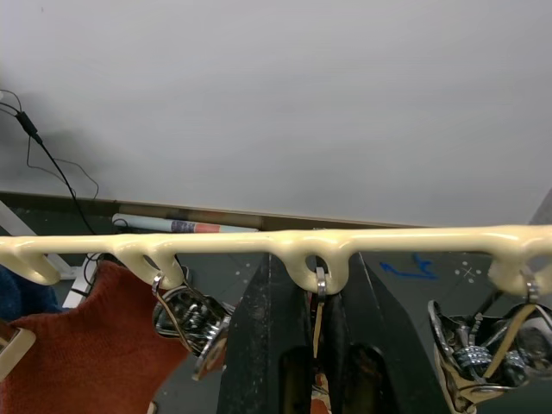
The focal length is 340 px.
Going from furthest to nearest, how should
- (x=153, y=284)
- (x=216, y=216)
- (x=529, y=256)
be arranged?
1. (x=216, y=216)
2. (x=153, y=284)
3. (x=529, y=256)

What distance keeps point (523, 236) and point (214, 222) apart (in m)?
1.080

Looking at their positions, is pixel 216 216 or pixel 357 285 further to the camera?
pixel 216 216

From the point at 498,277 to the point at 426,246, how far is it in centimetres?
1.7

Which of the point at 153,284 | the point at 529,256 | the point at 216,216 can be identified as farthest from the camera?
the point at 216,216

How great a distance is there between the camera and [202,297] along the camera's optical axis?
0.091 meters

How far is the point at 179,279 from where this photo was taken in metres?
0.085

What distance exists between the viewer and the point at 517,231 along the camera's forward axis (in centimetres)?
6.4

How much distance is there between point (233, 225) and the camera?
1.092m

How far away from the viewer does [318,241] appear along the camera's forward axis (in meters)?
0.069

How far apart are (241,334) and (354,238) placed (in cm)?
2.9

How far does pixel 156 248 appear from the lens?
0.078 m

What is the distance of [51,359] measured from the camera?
12.1 cm

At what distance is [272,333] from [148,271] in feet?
0.122

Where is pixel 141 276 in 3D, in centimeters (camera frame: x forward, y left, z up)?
(8.4, 3.4, -1.8)

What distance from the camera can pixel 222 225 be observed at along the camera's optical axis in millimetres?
1089

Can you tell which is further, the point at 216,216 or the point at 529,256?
the point at 216,216

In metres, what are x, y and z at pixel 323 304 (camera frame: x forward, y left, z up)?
(0.073, -0.010, -0.021)

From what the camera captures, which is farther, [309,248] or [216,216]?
[216,216]

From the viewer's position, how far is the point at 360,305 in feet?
0.221

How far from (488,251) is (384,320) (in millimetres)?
24

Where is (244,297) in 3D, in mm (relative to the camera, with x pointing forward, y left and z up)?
(73, 7, -20)
